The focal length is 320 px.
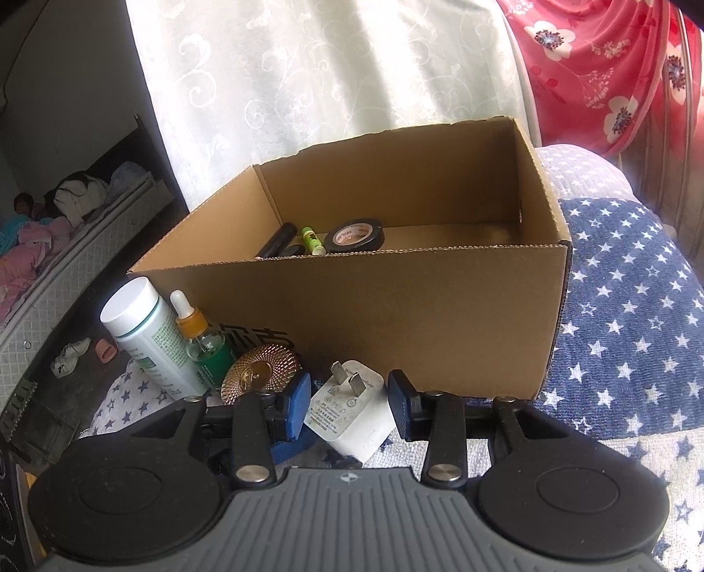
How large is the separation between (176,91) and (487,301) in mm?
547

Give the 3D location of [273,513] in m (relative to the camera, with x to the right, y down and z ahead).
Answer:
(-0.013, 0.036, 0.045)

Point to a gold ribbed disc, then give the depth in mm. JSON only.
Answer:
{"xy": [259, 374], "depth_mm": 192}

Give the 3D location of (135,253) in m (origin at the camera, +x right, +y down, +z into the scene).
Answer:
(-1.378, -0.294, 1.781)

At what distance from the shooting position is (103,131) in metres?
1.70

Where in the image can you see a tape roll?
(354, 236)

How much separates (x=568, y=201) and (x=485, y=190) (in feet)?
0.35

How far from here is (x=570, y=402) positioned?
15.6 centimetres

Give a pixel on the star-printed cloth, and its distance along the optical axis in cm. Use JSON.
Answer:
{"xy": [625, 317], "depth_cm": 17.8}

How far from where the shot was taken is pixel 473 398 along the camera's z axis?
0.18 metres

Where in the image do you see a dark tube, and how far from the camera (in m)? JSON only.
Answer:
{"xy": [276, 240], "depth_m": 0.389}

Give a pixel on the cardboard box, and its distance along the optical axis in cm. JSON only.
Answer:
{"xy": [396, 317], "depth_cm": 15.4}

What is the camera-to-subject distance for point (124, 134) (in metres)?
1.73

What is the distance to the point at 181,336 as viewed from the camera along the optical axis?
23.2 centimetres

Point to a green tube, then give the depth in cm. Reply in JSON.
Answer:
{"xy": [312, 240], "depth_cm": 36.2}

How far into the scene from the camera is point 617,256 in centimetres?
21.9

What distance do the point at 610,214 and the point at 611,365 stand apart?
193 mm

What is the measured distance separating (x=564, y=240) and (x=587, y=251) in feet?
0.65

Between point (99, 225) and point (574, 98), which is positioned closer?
point (574, 98)

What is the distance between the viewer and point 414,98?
867 mm

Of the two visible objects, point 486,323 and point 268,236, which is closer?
point 486,323

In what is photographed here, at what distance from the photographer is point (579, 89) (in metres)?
0.80

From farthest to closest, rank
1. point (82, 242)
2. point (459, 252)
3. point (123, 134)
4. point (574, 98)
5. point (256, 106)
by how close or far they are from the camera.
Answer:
point (123, 134) > point (82, 242) > point (574, 98) > point (256, 106) > point (459, 252)
